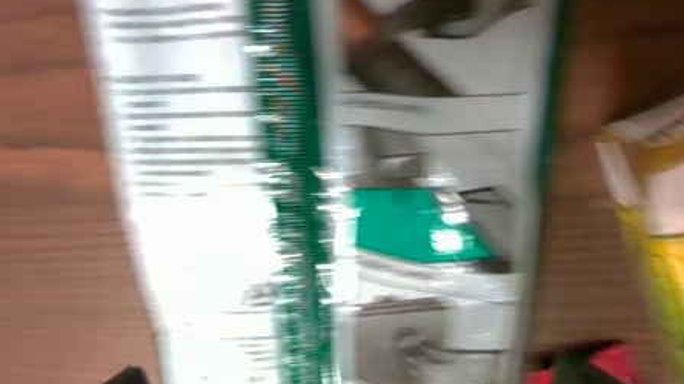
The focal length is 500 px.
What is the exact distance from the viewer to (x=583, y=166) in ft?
0.484

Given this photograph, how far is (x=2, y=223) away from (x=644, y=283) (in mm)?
231

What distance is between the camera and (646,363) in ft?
0.528

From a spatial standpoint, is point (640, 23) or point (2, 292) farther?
point (2, 292)

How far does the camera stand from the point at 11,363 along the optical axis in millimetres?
215

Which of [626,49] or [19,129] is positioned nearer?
[626,49]

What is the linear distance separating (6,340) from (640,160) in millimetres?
247

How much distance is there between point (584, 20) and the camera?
0.448 feet

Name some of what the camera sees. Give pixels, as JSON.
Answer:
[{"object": "packet", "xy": [358, 223]}]

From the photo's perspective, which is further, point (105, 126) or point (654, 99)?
point (105, 126)

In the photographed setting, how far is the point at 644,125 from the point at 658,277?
0.042 meters

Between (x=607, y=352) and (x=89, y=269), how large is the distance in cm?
19.1

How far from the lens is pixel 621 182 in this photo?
0.435 ft

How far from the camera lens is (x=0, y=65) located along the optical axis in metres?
0.171

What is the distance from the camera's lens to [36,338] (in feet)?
0.682

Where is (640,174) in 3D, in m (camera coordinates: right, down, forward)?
(0.073, -0.004, 0.122)

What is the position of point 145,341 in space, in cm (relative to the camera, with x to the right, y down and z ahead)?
(-8.0, 6.1, 19.8)

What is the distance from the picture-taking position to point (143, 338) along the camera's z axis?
198mm
